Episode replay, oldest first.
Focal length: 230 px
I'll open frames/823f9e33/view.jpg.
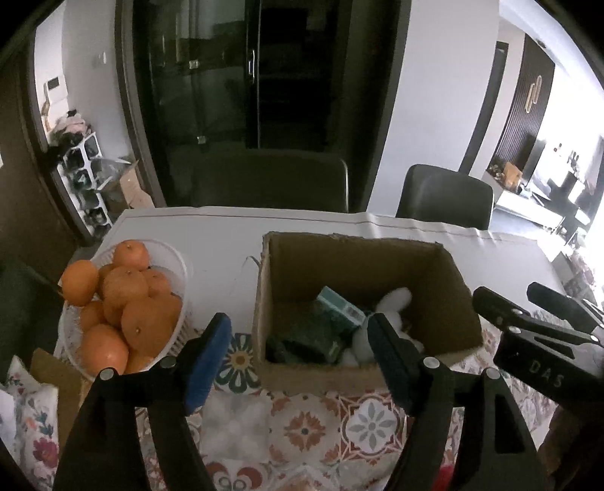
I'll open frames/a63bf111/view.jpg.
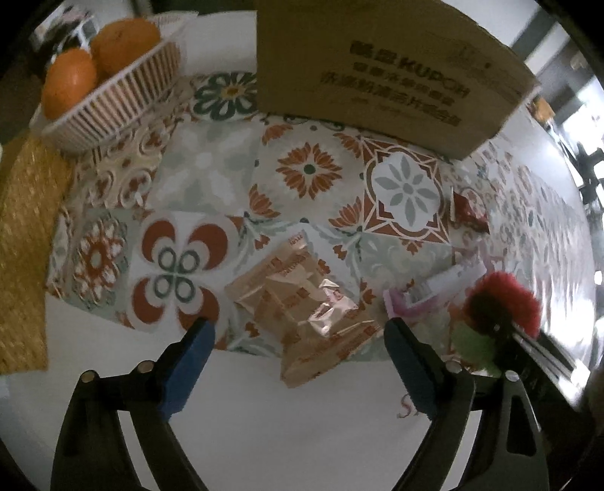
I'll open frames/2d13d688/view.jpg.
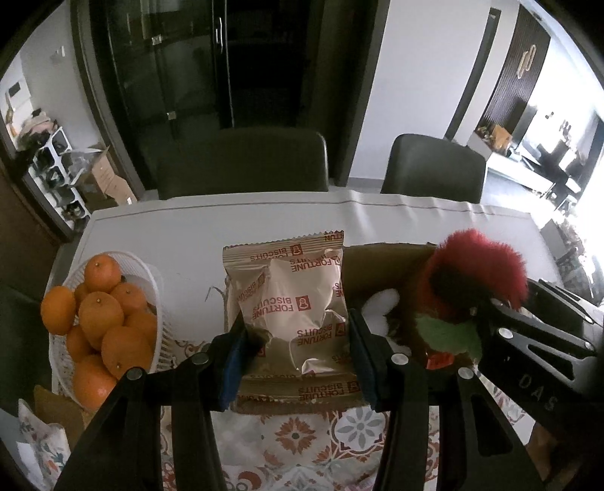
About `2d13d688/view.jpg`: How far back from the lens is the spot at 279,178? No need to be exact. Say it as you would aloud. four hundred fifty-one millimetres
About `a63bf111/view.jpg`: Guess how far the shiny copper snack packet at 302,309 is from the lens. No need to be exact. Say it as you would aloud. one hundred thirty-one millimetres
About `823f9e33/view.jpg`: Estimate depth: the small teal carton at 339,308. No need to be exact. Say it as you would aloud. two hundred ninety-four millimetres
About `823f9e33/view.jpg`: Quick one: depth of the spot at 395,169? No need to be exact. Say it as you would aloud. one thousand two hundred eighty-one millimetres
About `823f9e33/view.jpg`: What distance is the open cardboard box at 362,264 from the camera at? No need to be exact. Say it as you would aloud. two hundred eighty-five millimetres
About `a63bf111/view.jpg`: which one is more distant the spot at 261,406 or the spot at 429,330 the spot at 429,330
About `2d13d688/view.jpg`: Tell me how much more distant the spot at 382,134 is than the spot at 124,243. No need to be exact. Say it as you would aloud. eight hundred six millimetres
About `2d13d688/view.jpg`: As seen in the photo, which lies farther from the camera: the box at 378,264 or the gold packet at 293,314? the box
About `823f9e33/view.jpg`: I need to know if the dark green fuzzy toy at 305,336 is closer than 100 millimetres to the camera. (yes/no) no
